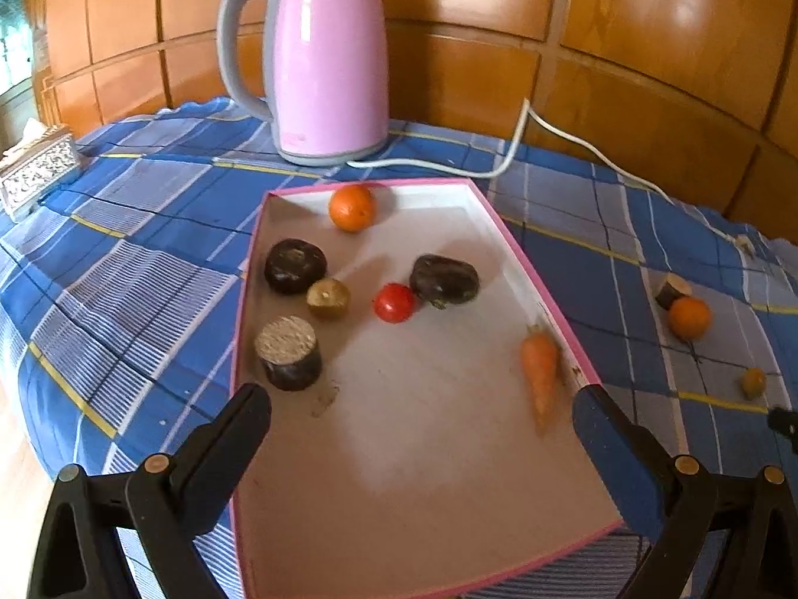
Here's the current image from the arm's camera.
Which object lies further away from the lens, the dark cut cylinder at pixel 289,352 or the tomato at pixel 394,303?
The tomato

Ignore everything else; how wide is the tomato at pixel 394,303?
About 1.0 inches

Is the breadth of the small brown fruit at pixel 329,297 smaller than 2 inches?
Yes

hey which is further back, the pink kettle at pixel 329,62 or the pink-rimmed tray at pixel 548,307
The pink kettle

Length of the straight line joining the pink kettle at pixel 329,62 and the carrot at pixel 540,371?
About 13.5 inches

